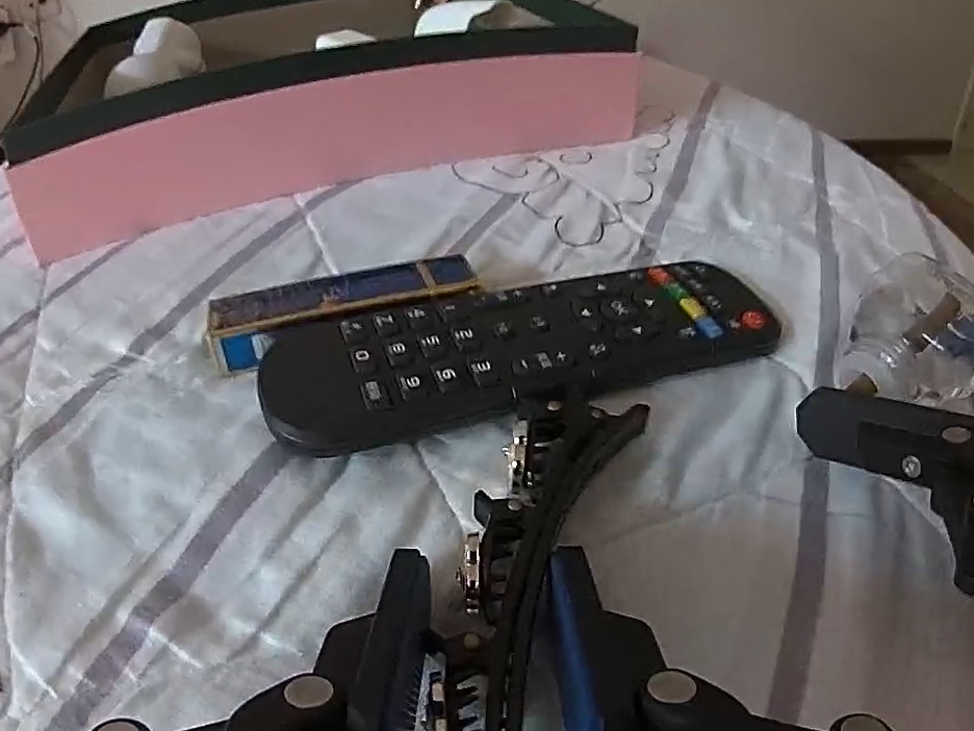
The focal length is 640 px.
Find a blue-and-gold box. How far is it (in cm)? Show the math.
Position in the image: (341, 305)
Edges: (209, 340), (476, 278)
Apparent size = √((476 - 209)² + (340 - 278)²) = 274 px
Real size ≈ 7.7 cm
Depth = focal length × real size / apparent size = 640 × 7.7 / 274 = 18.0 cm
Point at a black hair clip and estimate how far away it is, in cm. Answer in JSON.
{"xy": [549, 488], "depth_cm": 12.8}
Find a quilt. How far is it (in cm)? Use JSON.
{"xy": [101, 384], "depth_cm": 16.4}
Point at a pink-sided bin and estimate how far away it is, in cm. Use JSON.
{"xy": [330, 156], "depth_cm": 24.2}
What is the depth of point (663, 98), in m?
0.33
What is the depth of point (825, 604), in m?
0.12
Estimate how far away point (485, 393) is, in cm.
14.8
